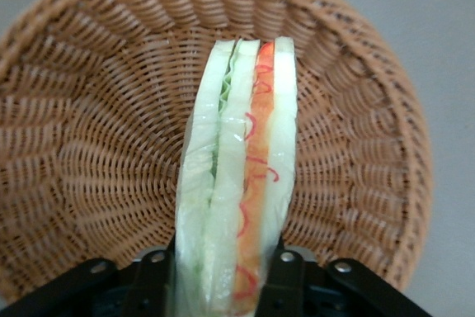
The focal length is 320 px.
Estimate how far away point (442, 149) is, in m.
0.251
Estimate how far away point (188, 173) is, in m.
0.137
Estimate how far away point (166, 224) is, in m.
0.246
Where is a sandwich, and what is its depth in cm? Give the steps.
Position in the image: (238, 175)
Edges: (179, 177), (293, 183)
Size in the image = sqrt((293 - 179)**2 + (183 - 177)**2) = 114 px
Actual size ~ 4.9 cm
Depth = focal length * actual size / size in the image = 320 * 4.9 / 114 = 13.8 cm
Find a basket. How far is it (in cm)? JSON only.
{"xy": [98, 134], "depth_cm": 23.4}
